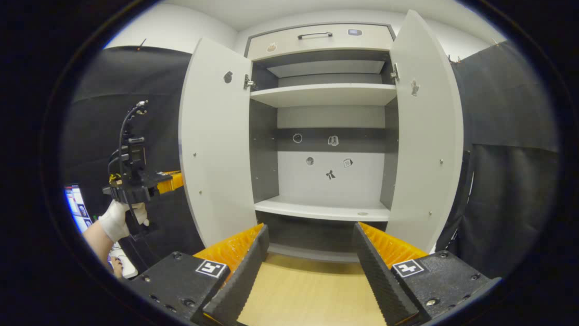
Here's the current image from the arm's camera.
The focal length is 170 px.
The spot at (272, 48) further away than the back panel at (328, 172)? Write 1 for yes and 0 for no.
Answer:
0
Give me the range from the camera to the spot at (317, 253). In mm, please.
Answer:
632 mm
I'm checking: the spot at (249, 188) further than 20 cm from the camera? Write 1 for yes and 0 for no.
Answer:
1
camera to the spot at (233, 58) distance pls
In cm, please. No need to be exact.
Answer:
40 cm
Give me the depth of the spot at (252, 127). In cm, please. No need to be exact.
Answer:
60 cm
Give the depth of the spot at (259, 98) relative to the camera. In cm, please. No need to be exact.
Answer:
58 cm
